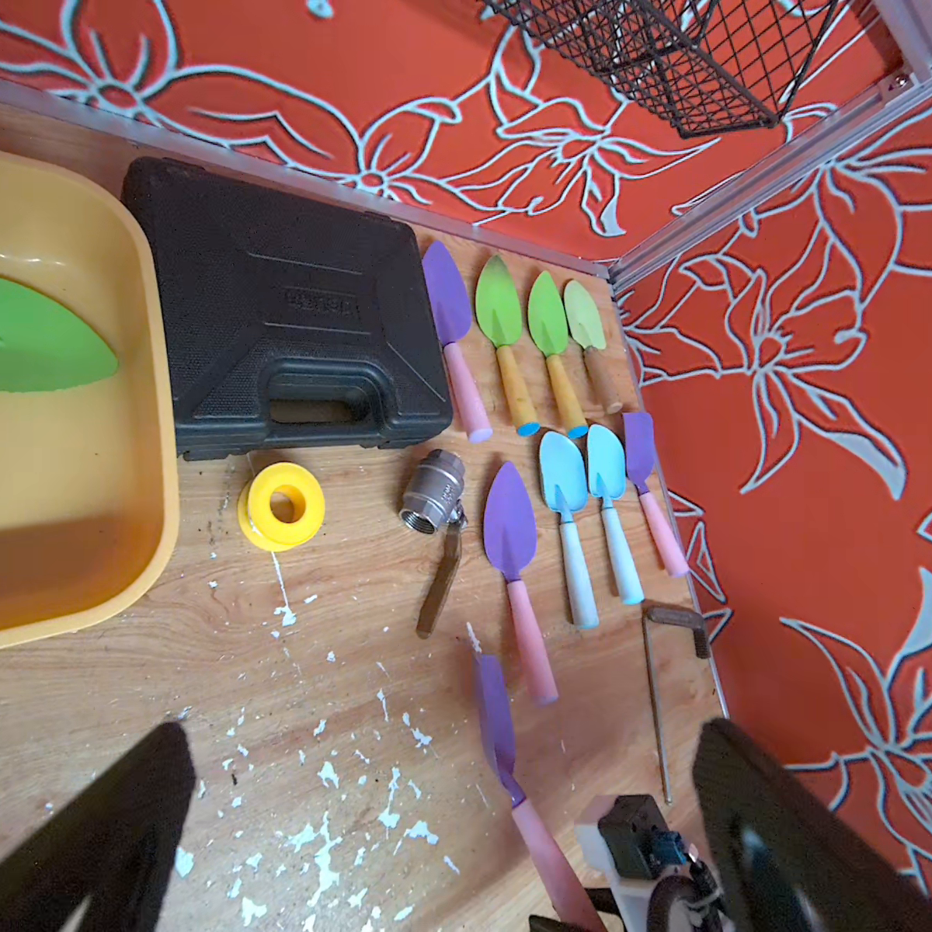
Query: How far must the arm move sideways so the gripper is aligned with the storage box at x=162, y=452?
Result: Left by 156 millimetres
Query: How far off is the green shovel at x=8, y=335 from whoever took this picture?
Result: 321 millimetres
Query: I need to point straight at the green shovel at x=8, y=335. How much left/right, how much up/down?
Result: Left by 266 millimetres, up by 2 millimetres
Query: Would a 100 millimetres advance of the TCP along its approach vector fall short of the storage box at x=162, y=452? Answer yes or no.
Result: Yes
